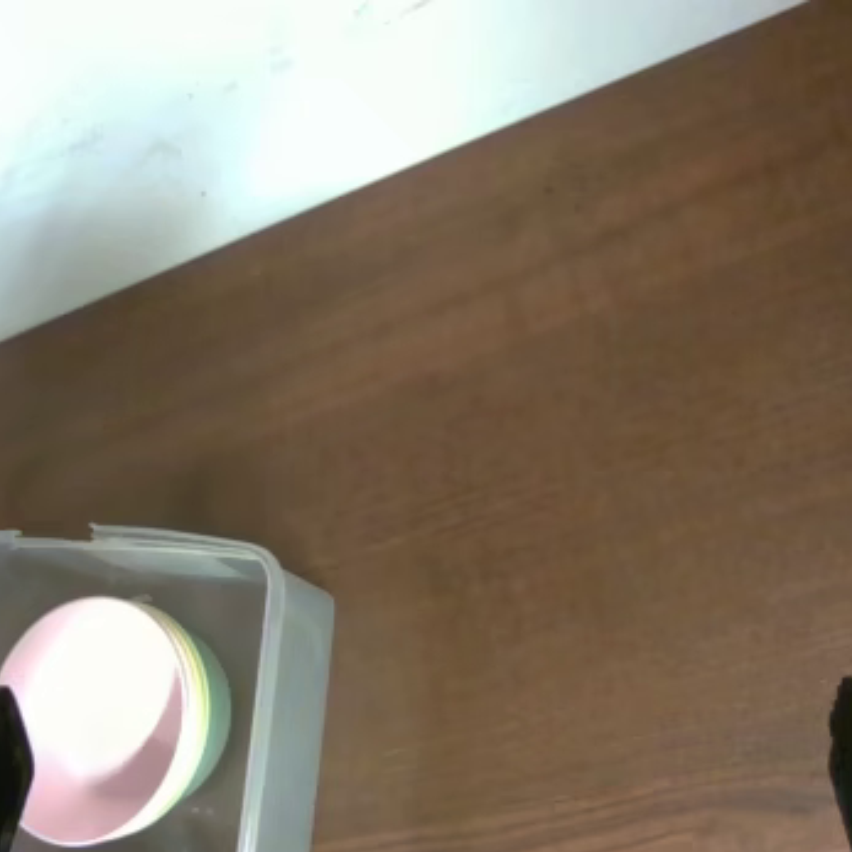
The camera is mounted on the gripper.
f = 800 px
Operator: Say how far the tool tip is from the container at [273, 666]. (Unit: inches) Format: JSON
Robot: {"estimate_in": 11.3}
